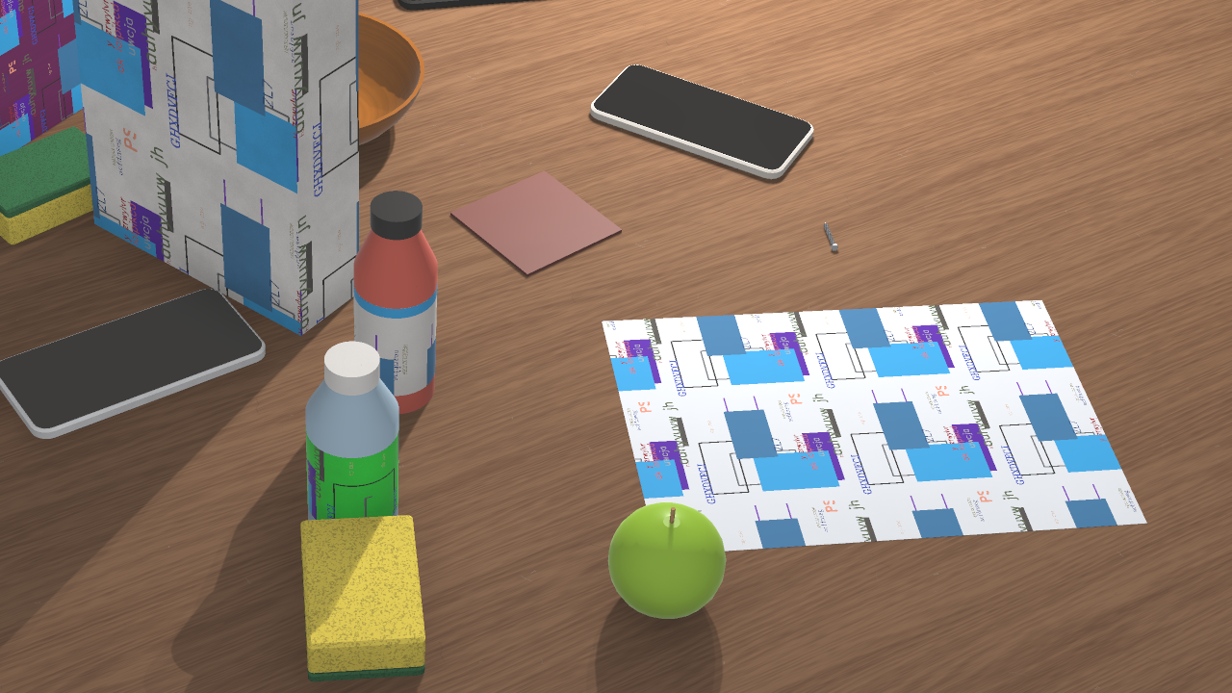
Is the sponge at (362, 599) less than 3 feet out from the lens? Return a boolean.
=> false
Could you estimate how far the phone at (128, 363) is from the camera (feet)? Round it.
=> 5 feet
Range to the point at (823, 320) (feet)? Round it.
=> 5 feet
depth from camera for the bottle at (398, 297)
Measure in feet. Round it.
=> 4 feet
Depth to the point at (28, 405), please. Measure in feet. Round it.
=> 4 feet
